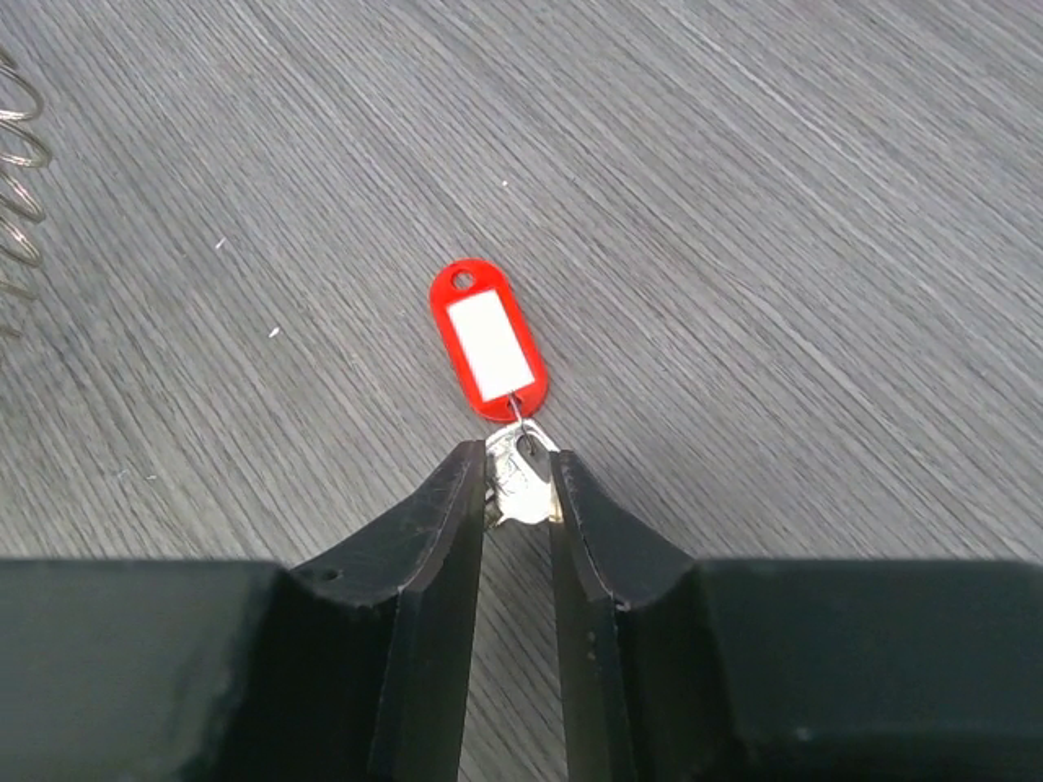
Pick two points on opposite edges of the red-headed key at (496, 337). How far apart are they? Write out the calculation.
Actual span: about 2.1 cm
Opposite edges: (451, 356), (525, 325)
Span in pixels = sqrt((525 - 451)^2 + (356 - 325)^2) = 80 px
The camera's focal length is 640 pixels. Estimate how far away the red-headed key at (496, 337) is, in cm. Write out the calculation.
Depth = focal length * actual span / span in pixels = 640 * 2.1 / 80 = 16.8 cm
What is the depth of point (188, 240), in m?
0.187
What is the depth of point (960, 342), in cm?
16.6
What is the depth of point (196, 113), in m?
0.201
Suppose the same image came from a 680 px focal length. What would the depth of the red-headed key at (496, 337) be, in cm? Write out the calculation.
Depth = focal length * actual span / span in pixels = 680 * 2.1 / 80 = 17.9 cm
